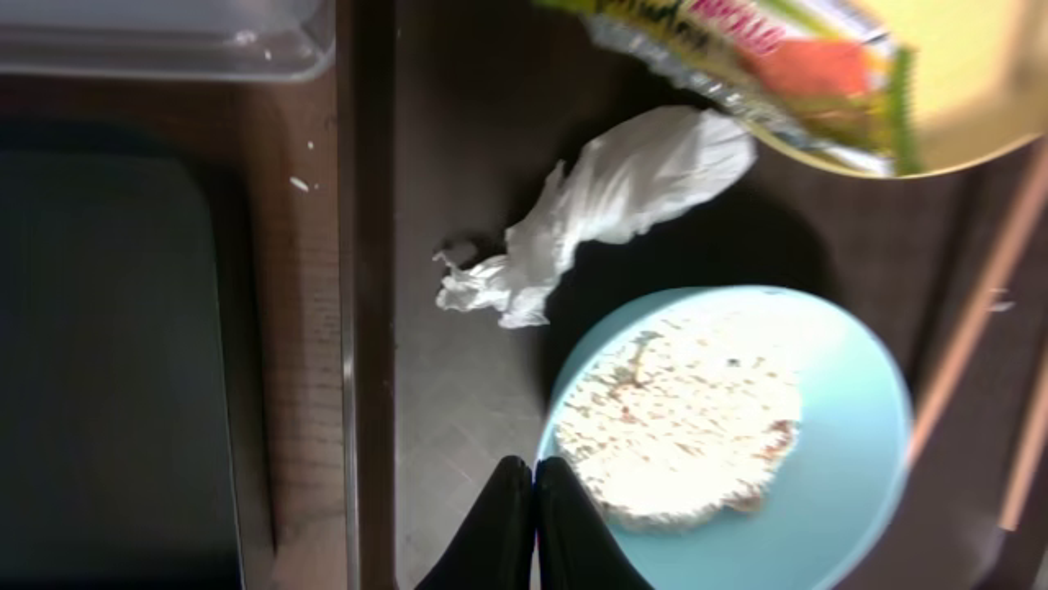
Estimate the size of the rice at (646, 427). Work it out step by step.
Physical size ≈ 9.1 cm
Endpoints: (560, 451), (797, 387)
Size in the image = √((797 - 560)² + (451 - 387)²) = 245 px
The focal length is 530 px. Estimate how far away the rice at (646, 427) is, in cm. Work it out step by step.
Depth = focal length · physical size / size in the image = 530 · 9.1 / 245 = 19.7 cm
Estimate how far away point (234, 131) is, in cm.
16.9
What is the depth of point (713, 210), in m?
0.192
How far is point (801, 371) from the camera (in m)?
0.193
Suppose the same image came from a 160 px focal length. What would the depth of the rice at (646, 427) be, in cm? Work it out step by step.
Depth = focal length · physical size / size in the image = 160 · 9.1 / 245 = 5.9 cm
